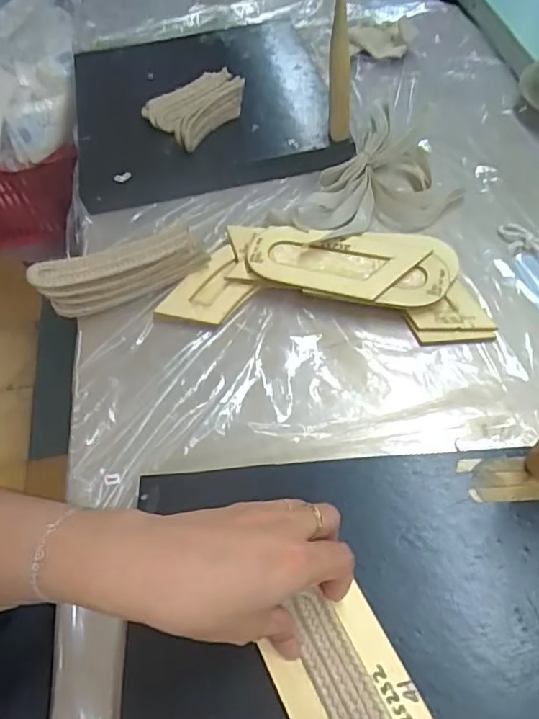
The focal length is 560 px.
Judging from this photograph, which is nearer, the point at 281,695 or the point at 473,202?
the point at 281,695

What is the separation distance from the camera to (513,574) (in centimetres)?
35.0

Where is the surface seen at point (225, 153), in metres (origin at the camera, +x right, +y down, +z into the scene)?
(-0.048, -0.226, 0.616)

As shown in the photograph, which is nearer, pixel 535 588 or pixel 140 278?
pixel 535 588

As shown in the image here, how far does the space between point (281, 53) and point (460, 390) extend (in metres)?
0.516

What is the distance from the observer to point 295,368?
474 mm

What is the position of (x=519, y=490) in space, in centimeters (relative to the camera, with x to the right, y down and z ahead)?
(16.9, 8.8, 37.9)

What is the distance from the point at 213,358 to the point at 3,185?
27.52 inches

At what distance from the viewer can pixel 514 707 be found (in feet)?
1.019

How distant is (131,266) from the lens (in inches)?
20.00

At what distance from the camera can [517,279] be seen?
0.508m

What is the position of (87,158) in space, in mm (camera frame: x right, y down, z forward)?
(-200, -220, 621)

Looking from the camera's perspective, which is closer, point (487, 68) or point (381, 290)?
point (381, 290)

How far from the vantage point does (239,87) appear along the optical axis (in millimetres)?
630

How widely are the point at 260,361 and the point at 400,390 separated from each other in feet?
0.382

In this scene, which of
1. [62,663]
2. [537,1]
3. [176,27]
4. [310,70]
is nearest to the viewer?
[62,663]

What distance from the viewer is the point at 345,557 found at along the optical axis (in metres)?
0.312

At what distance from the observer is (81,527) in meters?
0.285

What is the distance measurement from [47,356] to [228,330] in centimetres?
103.8

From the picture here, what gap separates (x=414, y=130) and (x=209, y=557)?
51.7 centimetres

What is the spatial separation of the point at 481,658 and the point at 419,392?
0.192 m

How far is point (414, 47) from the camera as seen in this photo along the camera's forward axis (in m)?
0.722

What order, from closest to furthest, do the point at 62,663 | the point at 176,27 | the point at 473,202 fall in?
1. the point at 62,663
2. the point at 473,202
3. the point at 176,27
